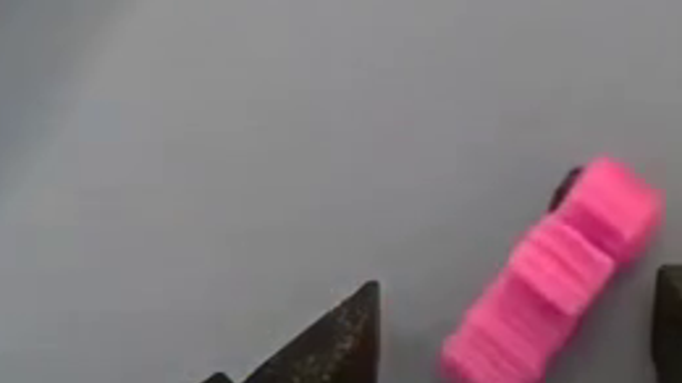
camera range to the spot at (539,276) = 10 cm
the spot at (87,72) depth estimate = 13 cm
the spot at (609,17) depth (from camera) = 12 cm
